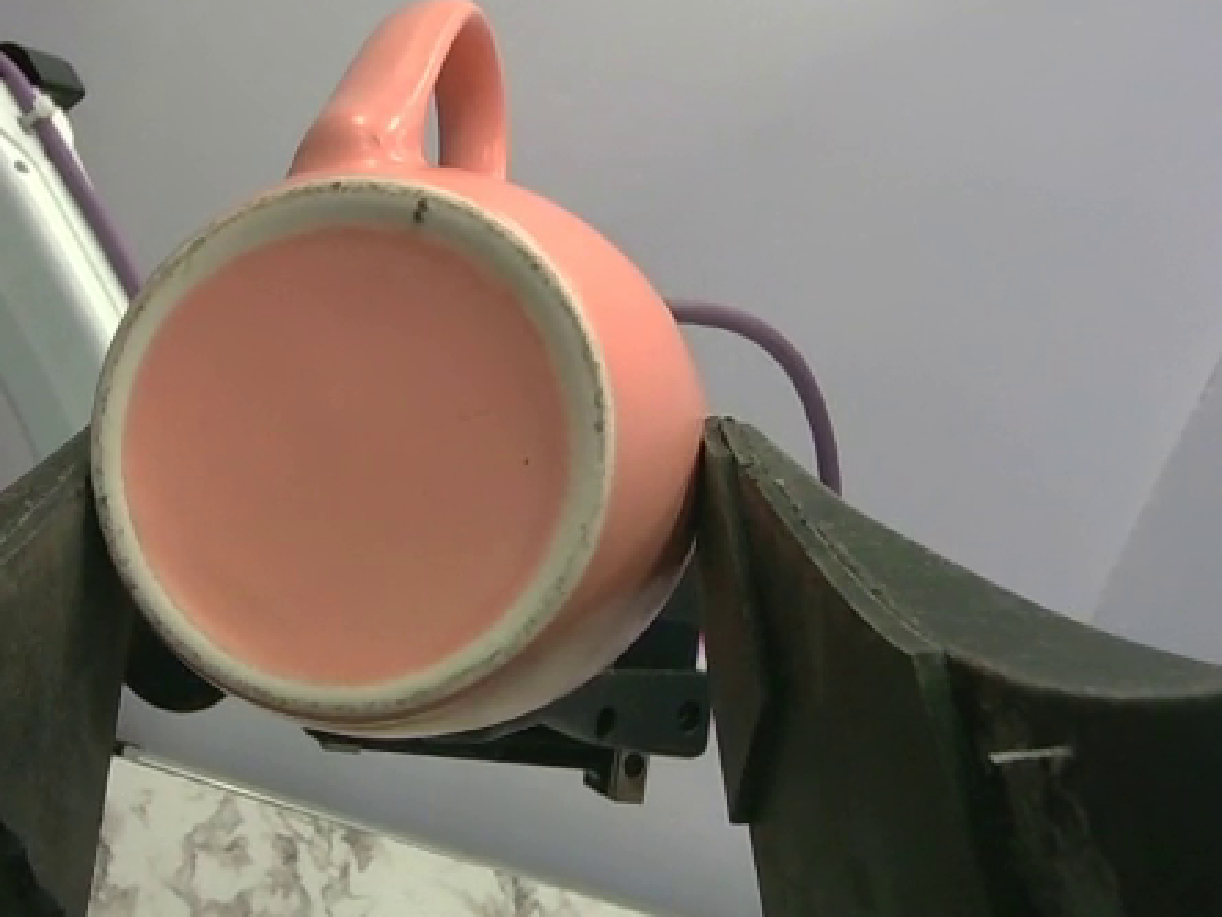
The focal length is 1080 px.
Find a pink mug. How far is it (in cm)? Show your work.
Location: (403, 408)
Edge pixels: (125, 578), (626, 263)
Size in pixels = √((626 - 125)² + (578 - 263)²) = 592 px
Actual size ≈ 6.5 cm
Depth = focal length · actual size / size in pixels = 1080 · 6.5 / 592 = 11.9 cm
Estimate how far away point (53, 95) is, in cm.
43.4
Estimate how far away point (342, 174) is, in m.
0.119
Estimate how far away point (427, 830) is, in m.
0.801
